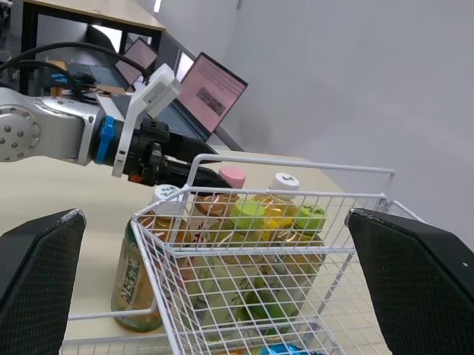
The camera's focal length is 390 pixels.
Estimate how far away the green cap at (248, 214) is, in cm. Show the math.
Actual size ≈ 3.0 cm
Opposite edges: (231, 214), (264, 214)
Size in the image = 264 − 231 = 33 px
Depth = focal length × actual size ÷ size in the image = 390 × 3.0 ÷ 33 = 35.5 cm
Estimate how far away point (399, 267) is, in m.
0.079
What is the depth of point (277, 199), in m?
0.359
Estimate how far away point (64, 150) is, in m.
0.360
